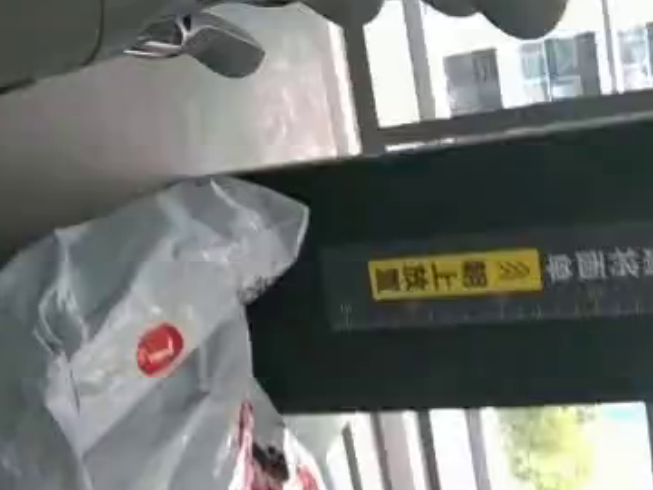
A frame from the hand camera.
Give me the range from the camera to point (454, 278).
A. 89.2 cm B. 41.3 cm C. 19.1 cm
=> B.
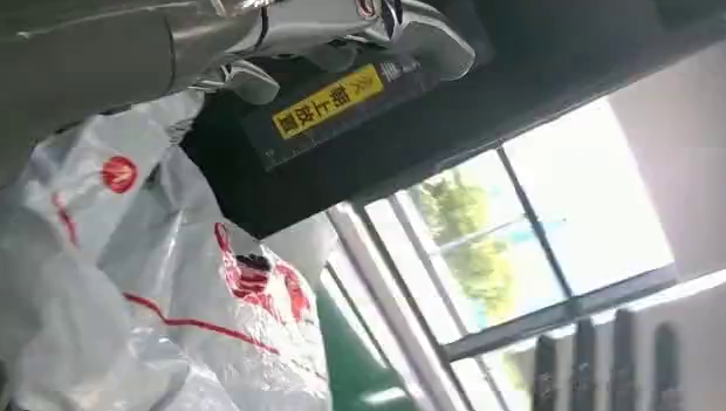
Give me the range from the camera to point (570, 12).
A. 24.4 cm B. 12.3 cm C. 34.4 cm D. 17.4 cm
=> C.
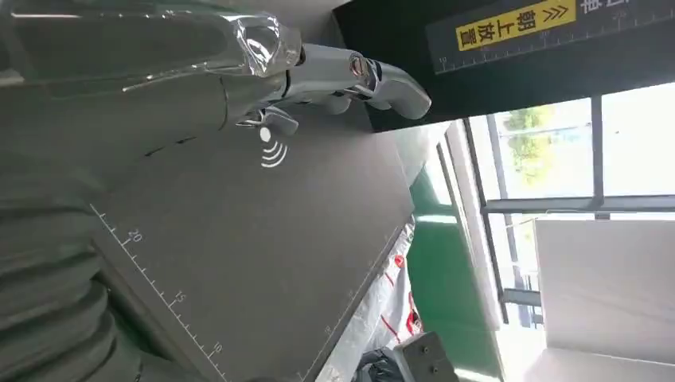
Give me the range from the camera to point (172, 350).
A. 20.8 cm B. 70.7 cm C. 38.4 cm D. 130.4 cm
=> A.
